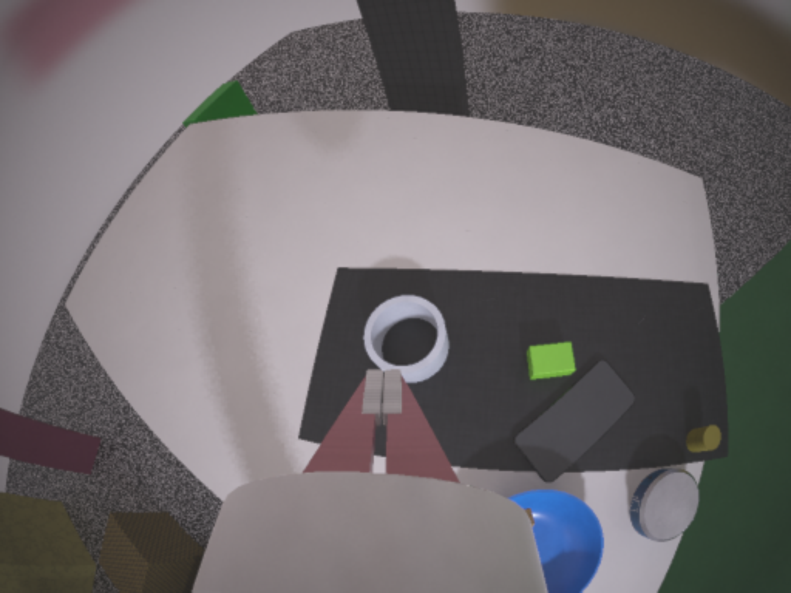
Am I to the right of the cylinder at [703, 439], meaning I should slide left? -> no
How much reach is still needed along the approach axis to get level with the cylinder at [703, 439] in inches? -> 1.1in
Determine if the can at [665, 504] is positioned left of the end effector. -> no
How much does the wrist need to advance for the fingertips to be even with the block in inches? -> 6.2in
